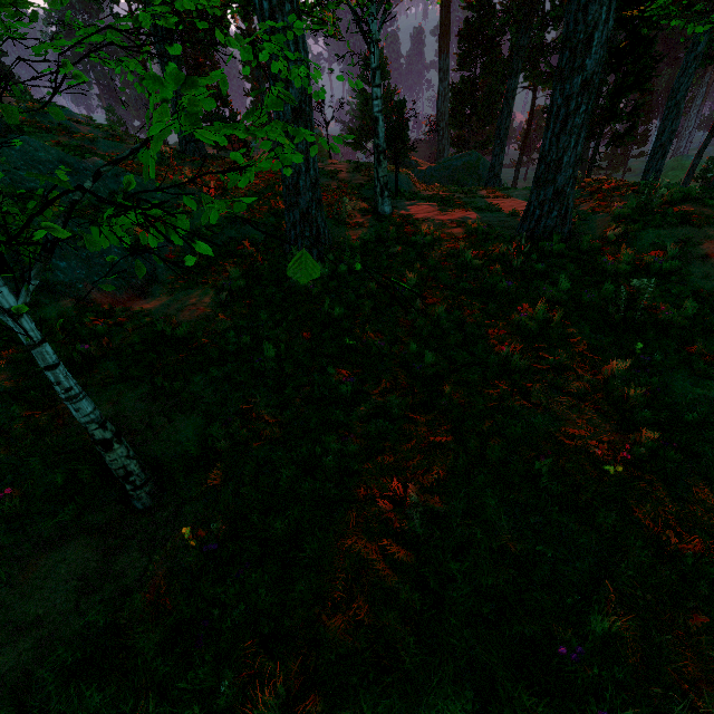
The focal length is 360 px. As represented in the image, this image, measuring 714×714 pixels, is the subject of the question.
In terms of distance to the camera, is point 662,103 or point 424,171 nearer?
point 424,171

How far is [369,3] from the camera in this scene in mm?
10188

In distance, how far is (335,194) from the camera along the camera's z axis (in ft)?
49.9

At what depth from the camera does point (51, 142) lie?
12.3m

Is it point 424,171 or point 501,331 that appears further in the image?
point 424,171

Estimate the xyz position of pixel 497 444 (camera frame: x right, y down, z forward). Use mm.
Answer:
(1596, 998, 4070)

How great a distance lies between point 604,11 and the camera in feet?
23.0

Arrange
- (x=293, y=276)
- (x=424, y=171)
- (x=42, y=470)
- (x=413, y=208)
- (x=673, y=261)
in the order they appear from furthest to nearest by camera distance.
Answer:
(x=424, y=171) → (x=413, y=208) → (x=673, y=261) → (x=42, y=470) → (x=293, y=276)

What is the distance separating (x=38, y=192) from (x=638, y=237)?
11.1 m

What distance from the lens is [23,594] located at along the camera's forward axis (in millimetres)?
3111

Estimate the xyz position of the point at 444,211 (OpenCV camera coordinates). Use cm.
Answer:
(335, -557, 1366)

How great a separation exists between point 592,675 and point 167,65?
17.0 feet

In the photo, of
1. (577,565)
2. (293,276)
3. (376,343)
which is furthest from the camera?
(376,343)

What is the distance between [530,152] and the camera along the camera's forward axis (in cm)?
7675

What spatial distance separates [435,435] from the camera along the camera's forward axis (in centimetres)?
433

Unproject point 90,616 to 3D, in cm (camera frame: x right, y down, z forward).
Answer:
(-222, 217, 298)

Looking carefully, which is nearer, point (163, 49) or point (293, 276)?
point (293, 276)

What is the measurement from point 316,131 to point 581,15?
6313 cm

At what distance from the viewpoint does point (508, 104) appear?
65.7 feet

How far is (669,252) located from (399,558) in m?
8.26

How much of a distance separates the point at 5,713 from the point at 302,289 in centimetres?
653

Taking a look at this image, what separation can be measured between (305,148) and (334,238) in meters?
3.21

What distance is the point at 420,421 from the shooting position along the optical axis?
14.8ft
